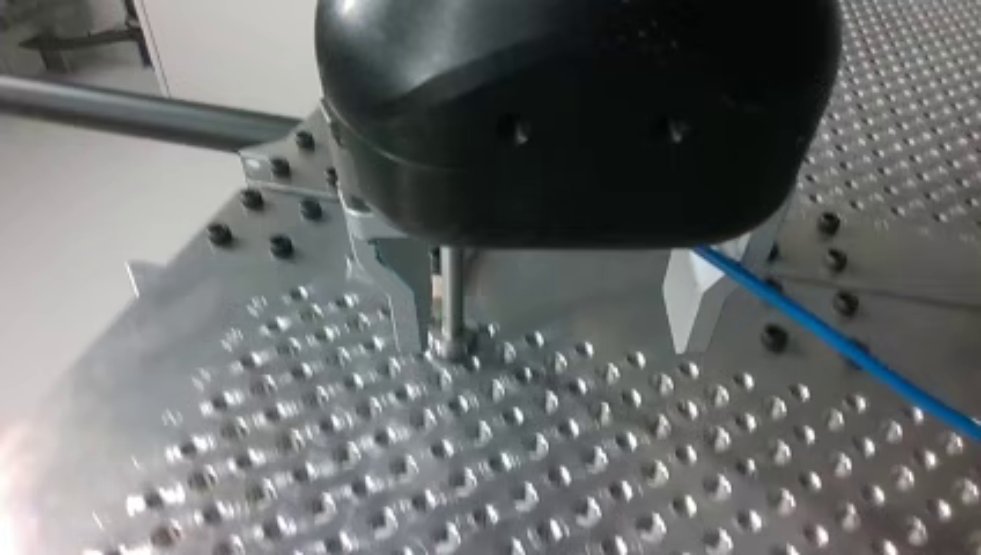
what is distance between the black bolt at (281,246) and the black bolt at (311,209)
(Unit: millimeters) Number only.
30

